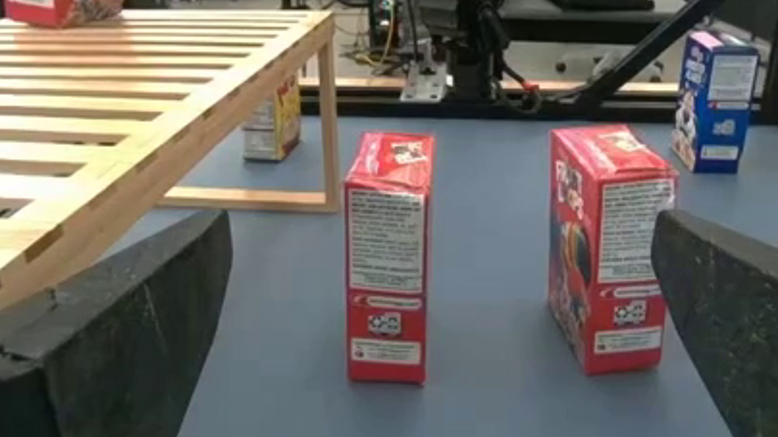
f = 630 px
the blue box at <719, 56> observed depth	55.8 centimeters.
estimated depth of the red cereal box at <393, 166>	31.6 centimeters.
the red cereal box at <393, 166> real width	4.0 centimeters.
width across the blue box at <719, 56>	6.3 centimeters.
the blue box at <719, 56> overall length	13.0 centimeters.
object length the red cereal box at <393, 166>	13.2 centimeters.
